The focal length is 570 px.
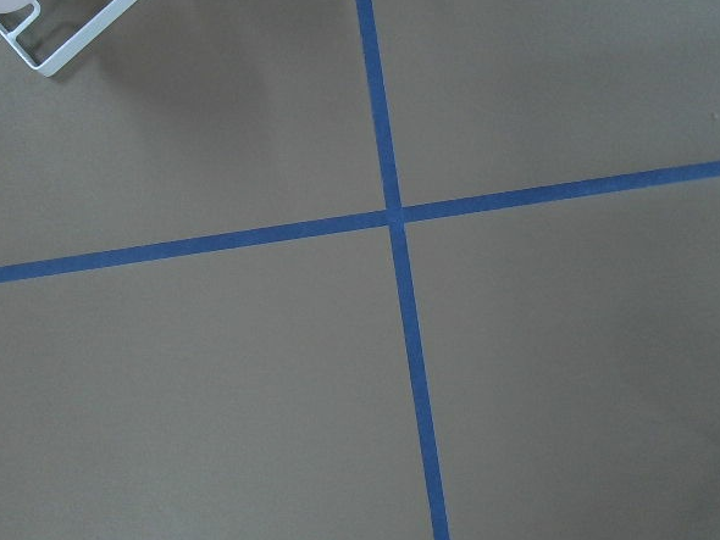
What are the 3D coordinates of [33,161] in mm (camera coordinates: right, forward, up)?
(-208, 362, 69)

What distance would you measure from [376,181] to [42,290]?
0.740 ft

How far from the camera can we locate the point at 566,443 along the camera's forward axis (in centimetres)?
36.0

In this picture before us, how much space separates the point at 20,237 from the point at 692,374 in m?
0.437

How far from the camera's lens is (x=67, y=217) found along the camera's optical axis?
36.2 cm

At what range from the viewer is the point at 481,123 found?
358mm

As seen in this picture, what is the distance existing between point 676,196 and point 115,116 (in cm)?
35.7

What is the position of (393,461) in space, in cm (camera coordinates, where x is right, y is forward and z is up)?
(2.2, 36.2, -12.3)

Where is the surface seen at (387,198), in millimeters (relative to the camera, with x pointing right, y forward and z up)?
(17, 359, 45)

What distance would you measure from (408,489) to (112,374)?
0.204 m

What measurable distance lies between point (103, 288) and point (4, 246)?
0.228 feet

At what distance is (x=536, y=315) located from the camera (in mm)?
359

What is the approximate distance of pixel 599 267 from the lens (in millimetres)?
358

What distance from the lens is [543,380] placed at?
35.9cm

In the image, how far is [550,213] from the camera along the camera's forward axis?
0.358 m

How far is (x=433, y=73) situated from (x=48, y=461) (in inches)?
13.83

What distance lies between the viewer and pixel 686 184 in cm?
35.7

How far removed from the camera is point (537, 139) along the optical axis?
1.173 ft
